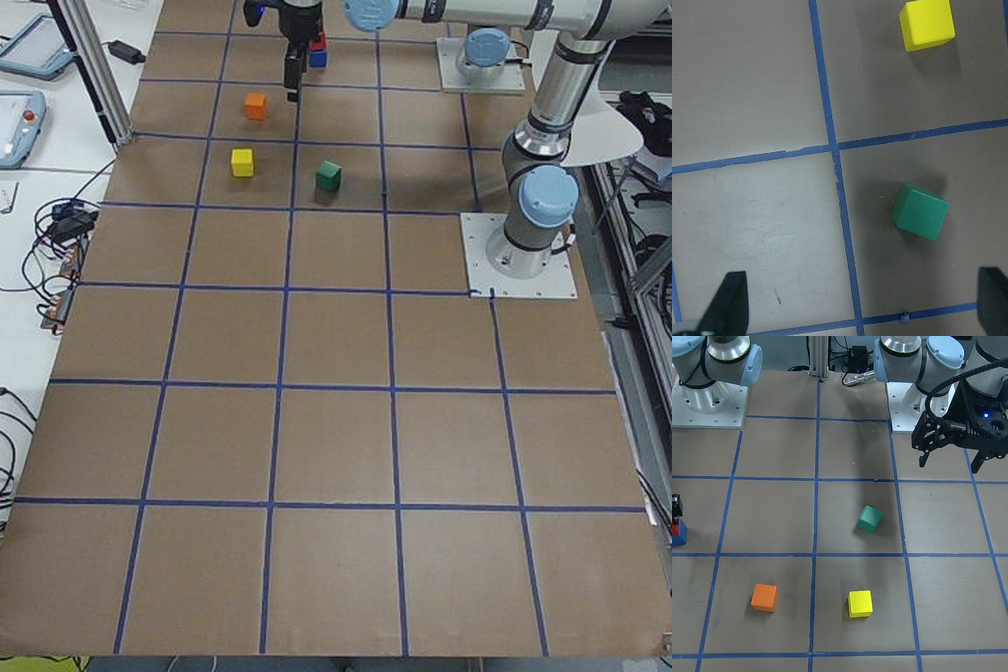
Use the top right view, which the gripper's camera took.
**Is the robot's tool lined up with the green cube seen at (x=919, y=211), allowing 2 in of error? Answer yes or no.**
no

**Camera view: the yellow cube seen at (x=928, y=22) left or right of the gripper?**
right

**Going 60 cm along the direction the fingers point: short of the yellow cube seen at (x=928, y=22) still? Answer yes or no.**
no

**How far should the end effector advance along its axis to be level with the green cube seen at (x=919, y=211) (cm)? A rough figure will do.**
28

